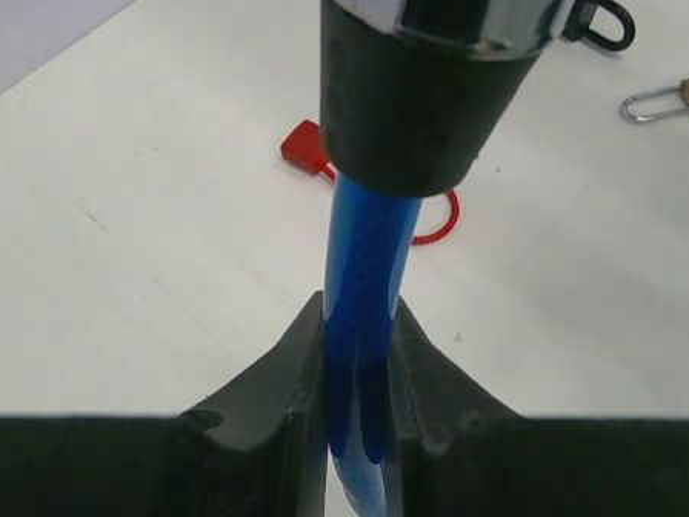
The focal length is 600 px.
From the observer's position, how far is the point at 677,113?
16.17 inches

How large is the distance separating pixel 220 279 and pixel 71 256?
0.119 m

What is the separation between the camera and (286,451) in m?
0.064

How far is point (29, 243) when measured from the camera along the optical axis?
0.452 meters

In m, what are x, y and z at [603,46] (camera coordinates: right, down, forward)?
(0.203, -0.165, 0.449)

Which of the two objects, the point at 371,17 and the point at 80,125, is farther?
the point at 80,125

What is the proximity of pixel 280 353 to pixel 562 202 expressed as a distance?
1.096 ft

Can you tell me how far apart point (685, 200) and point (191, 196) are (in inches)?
13.58

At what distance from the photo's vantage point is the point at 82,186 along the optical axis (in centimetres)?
47.2

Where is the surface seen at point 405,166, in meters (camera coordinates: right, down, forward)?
(0.009, -0.013, 0.084)

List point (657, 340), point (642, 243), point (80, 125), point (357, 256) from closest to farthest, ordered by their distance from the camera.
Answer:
point (357, 256), point (657, 340), point (642, 243), point (80, 125)

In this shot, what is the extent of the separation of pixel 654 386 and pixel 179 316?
0.963 ft

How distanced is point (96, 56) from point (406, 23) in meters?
0.558

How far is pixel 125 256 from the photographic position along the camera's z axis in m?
0.433

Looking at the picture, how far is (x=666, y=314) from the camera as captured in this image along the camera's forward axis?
0.347m

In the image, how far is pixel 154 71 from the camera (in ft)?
1.723

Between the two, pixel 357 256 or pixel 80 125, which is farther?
pixel 80 125

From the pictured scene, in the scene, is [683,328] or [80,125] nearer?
[683,328]

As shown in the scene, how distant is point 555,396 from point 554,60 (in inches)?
10.51

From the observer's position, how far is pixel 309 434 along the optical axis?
3.22 inches

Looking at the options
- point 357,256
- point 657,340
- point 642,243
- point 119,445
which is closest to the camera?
point 119,445

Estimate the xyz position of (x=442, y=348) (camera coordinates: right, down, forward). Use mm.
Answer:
(59, 54, 360)

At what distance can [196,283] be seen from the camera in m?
0.411
